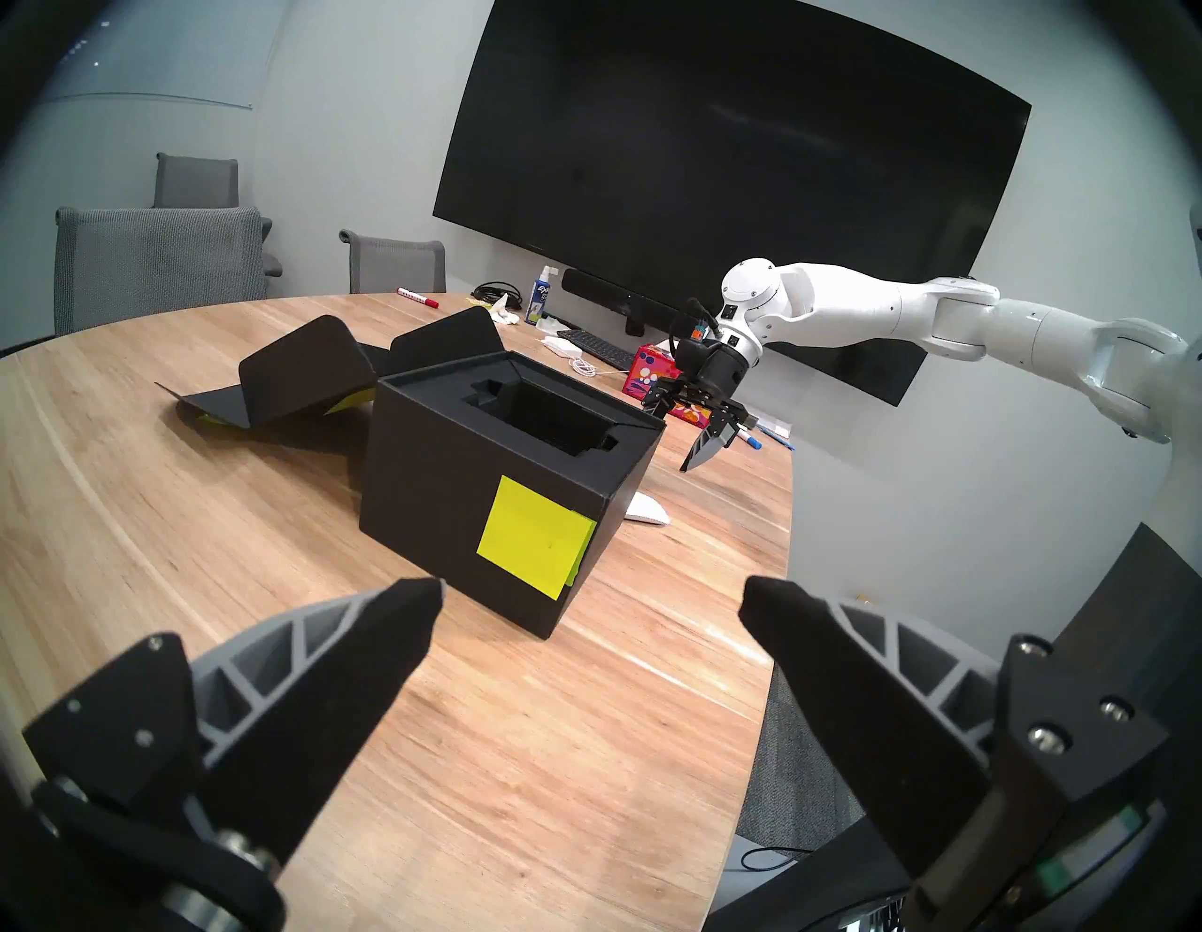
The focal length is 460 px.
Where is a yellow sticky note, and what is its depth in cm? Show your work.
Position in the image: (536, 539)
Edge pixels: (488, 517), (579, 563)
Apparent size = √((579 - 488)² + (563 - 517)²) = 102 px
Actual size ≈ 8.0 cm
Distance = focal length · actual size / apparent size = 460 · 8.0 / 102 = 36.1 cm
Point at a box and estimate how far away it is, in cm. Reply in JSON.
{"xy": [503, 474], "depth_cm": 33.9}
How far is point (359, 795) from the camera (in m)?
0.233
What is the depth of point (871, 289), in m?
0.568
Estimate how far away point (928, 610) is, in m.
1.516
